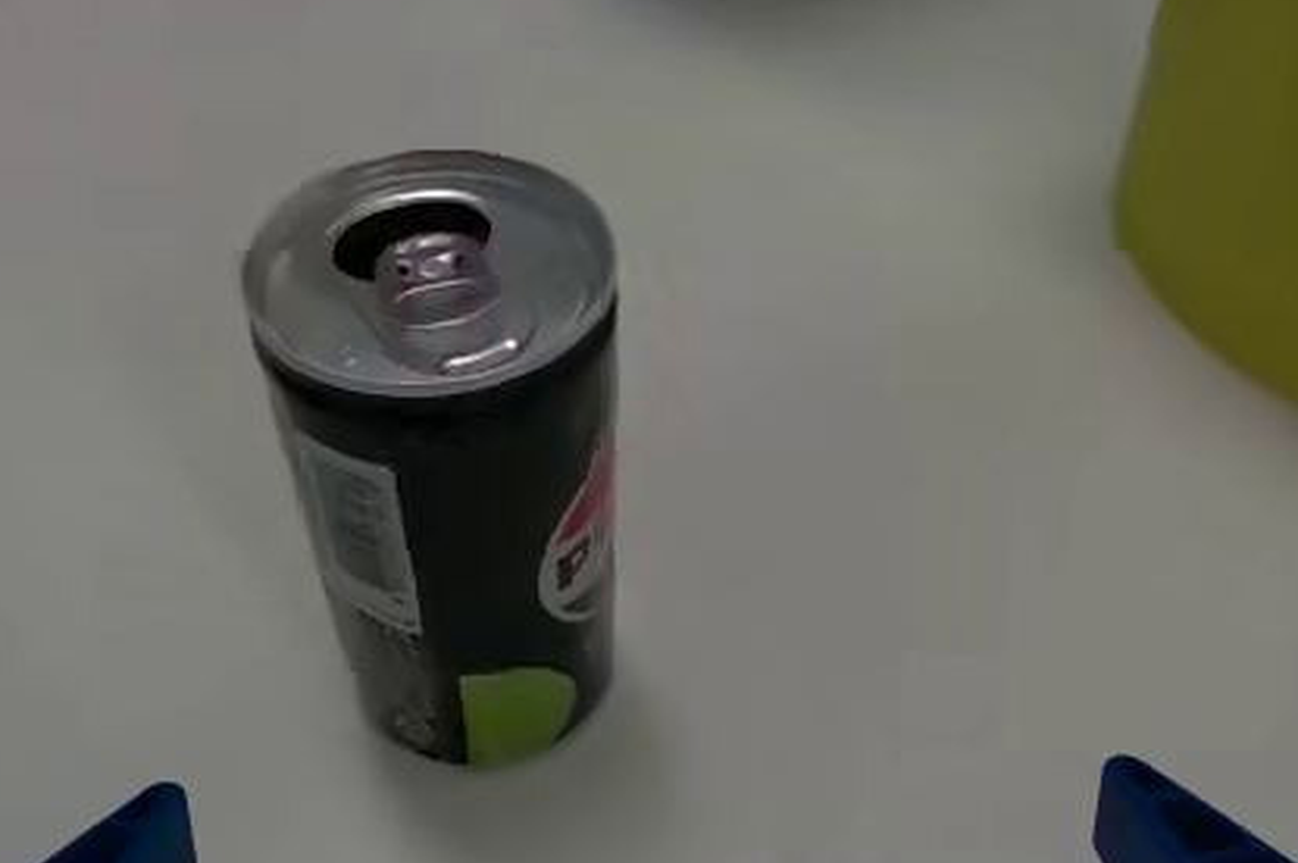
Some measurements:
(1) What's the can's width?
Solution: Around 1.9 in, I'd say.
